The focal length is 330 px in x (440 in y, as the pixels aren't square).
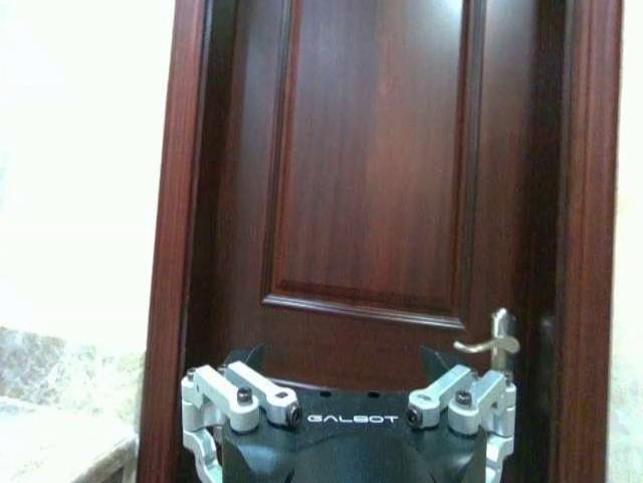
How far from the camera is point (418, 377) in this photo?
64.1 cm
